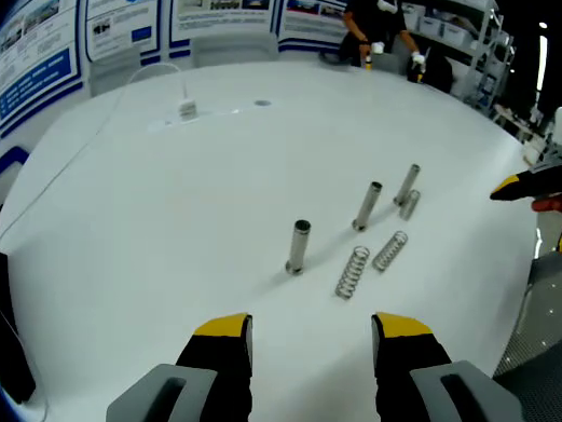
depth diff the point at (458, 81) - the point at (263, 313): 136.0 cm
nearer to lens (the point at (342, 316) / the point at (467, 58)): the point at (342, 316)
range to the point at (300, 273): 19.5 cm
the point at (140, 267) depth from viewpoint: 18.5 cm
